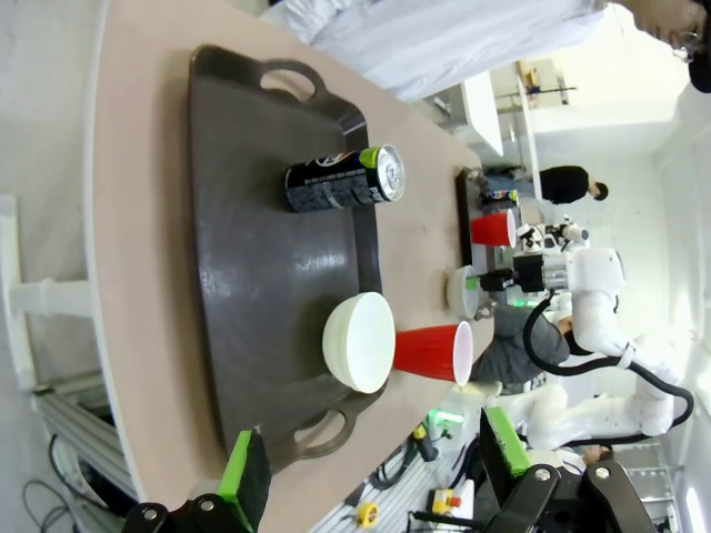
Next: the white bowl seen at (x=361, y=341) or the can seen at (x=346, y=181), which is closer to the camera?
can
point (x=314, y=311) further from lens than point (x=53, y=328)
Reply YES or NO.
NO
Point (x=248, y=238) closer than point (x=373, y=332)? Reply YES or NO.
YES
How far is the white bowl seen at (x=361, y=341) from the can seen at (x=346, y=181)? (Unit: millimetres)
170
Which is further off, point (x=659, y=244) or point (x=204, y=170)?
point (x=659, y=244)
